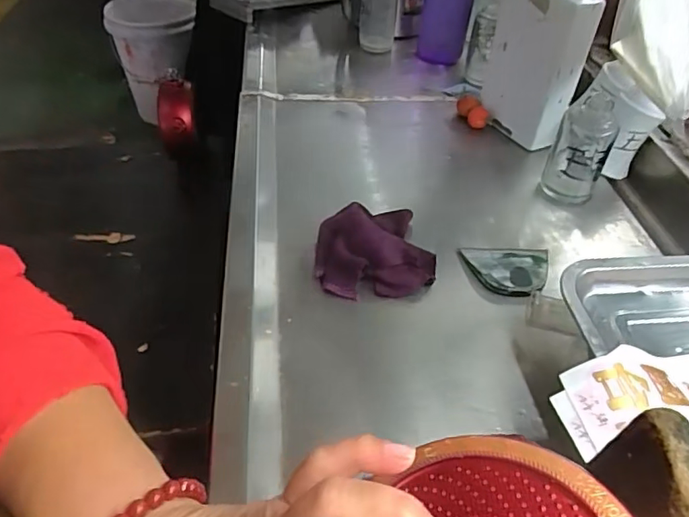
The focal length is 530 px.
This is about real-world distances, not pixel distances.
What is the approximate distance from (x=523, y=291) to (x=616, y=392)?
152 mm

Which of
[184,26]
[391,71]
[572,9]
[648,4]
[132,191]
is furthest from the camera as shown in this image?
[184,26]

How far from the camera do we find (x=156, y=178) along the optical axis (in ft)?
3.202

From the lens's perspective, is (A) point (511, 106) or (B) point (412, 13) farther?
(B) point (412, 13)

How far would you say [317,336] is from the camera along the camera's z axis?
1.459 feet

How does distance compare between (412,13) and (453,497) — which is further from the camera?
(412,13)

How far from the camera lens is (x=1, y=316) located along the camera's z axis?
0.975ft

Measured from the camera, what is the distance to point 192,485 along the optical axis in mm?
246

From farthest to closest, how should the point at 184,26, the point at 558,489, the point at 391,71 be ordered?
the point at 184,26
the point at 391,71
the point at 558,489

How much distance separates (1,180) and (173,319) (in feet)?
1.623

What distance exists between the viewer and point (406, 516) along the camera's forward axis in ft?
0.576

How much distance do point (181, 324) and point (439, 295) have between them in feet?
1.312

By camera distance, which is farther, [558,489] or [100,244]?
[100,244]

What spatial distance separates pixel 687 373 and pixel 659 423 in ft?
0.513

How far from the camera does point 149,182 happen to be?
97.3 centimetres

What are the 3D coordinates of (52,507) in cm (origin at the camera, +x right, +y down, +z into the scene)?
(-12.1, 10.4, 22.9)

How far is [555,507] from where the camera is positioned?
19.9cm

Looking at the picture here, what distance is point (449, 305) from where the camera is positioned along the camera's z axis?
1.489 ft

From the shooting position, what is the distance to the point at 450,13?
80.4 centimetres

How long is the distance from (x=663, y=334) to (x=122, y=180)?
893 millimetres

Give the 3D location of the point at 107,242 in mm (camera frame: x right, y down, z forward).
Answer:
(-363, -25, 841)

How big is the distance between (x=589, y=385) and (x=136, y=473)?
25.5 centimetres

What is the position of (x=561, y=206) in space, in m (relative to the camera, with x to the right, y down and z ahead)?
(0.243, -0.058, 0.582)
